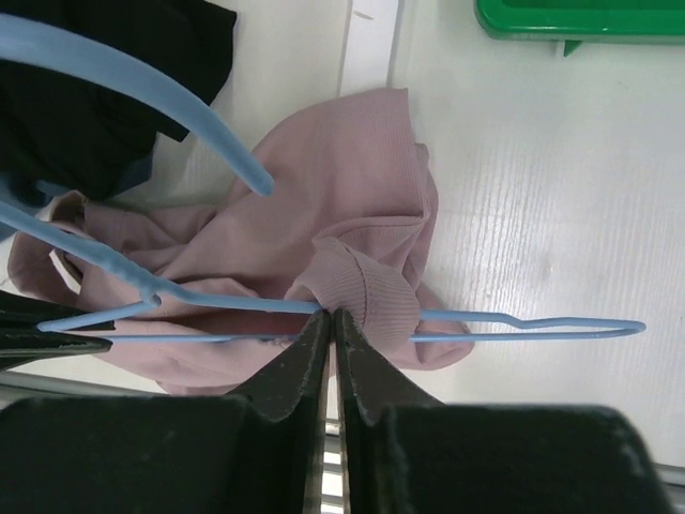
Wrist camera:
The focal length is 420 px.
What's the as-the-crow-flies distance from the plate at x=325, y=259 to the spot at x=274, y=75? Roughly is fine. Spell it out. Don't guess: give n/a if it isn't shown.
n/a
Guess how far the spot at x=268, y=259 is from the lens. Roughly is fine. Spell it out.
twenty-six centimetres
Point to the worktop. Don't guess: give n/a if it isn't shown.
x=514, y=161
